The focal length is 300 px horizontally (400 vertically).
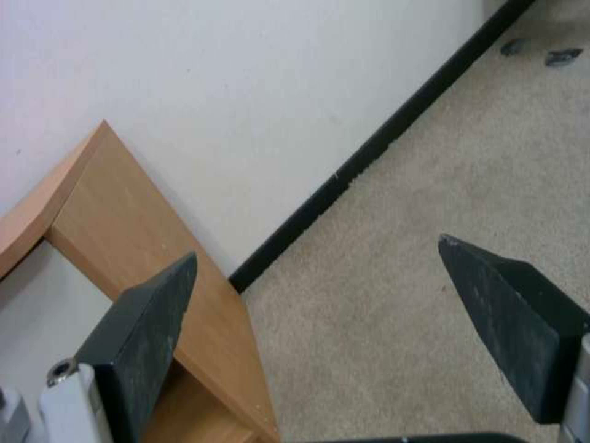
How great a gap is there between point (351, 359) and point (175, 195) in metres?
0.46

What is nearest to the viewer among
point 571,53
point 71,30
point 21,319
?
point 21,319

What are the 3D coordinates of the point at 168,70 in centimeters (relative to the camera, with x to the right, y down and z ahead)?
(-25.4, -23.0, 59.4)

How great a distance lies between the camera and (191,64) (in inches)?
23.89

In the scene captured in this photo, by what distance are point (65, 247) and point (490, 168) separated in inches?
28.31

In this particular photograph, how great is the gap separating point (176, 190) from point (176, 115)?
0.412 feet

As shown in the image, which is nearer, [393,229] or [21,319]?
[21,319]

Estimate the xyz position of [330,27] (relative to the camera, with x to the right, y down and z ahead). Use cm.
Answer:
(8.0, -34.2, 69.1)

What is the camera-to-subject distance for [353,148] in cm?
83.2

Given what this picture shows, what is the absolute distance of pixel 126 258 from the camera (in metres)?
0.38

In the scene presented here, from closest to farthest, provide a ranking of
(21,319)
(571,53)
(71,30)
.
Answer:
(21,319) → (71,30) → (571,53)

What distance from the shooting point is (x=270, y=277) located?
2.593ft

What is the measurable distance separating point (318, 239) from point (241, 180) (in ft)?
0.74

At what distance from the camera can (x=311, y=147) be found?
779 millimetres

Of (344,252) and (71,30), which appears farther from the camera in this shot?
(344,252)

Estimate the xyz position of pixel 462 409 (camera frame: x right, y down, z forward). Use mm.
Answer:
(234, 195, 417)

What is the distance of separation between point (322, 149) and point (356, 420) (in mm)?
496

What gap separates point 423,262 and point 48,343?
0.58 meters

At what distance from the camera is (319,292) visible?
2.227 ft

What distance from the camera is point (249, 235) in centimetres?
79.3

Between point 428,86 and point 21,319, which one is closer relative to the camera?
point 21,319

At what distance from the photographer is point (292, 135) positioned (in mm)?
746

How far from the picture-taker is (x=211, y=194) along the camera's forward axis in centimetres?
71.3
